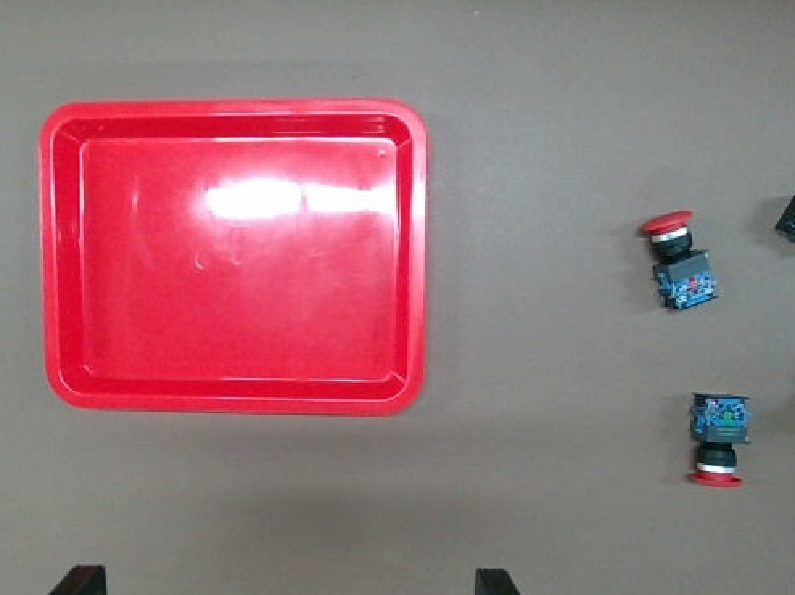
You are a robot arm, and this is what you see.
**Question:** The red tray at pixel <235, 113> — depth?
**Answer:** 20.4 inches

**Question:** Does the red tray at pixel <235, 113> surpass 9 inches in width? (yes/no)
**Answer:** yes

